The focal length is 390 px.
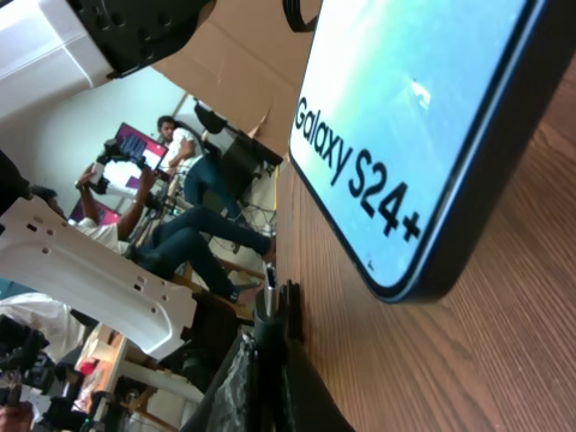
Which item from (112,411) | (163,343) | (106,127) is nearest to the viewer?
(163,343)

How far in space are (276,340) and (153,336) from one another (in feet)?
1.130

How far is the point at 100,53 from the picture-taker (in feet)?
0.668

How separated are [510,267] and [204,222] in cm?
221.7

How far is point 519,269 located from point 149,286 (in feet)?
1.103

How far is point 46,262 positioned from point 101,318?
78 mm

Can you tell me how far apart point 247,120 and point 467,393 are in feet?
2.288

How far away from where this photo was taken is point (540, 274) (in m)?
0.301

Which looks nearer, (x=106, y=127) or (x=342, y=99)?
(x=342, y=99)

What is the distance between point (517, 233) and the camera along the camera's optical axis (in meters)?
0.335

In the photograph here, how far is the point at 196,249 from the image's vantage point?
80.90 inches

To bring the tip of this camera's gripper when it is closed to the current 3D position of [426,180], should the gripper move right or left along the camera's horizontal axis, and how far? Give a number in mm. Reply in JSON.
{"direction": "right", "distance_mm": 21}

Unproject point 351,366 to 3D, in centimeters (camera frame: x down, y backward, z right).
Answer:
(15.9, -41.4, 6.7)

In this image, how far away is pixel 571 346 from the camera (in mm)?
260

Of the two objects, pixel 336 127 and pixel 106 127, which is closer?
pixel 336 127

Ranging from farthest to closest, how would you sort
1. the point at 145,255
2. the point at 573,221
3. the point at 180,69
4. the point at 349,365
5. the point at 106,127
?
the point at 106,127
the point at 145,255
the point at 180,69
the point at 349,365
the point at 573,221

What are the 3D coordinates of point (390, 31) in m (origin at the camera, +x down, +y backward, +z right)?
(-0.032, -0.067, 0.018)

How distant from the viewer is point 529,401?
26.3 centimetres

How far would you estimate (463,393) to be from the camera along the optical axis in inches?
11.90

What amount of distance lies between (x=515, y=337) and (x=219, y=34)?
27.98 inches

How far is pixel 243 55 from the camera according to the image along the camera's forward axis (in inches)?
30.75

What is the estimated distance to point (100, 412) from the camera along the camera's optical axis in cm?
134.2

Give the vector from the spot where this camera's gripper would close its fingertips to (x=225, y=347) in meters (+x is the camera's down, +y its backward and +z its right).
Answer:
(0.107, -0.323, -0.066)

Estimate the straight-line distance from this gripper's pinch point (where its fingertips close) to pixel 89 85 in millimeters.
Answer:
199

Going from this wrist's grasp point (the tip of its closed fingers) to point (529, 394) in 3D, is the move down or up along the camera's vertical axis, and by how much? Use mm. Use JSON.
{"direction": "down", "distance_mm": 86}

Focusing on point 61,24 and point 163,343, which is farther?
point 163,343

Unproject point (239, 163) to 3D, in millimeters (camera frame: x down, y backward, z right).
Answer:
(-482, -3593, -449)
